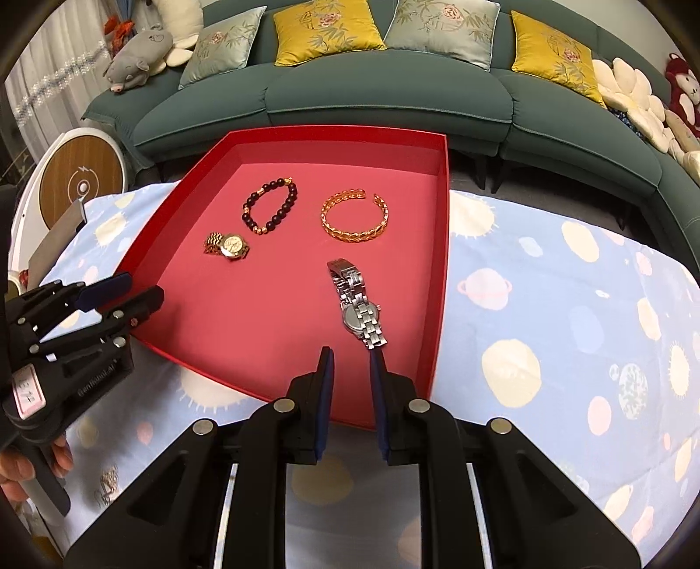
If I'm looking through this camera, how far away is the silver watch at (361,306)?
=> 0.172 m
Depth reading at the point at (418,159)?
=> 0.241 m
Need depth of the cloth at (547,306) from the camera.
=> 0.165 m
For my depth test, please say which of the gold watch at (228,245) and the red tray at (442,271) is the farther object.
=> the gold watch
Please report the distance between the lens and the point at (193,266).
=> 0.212 m
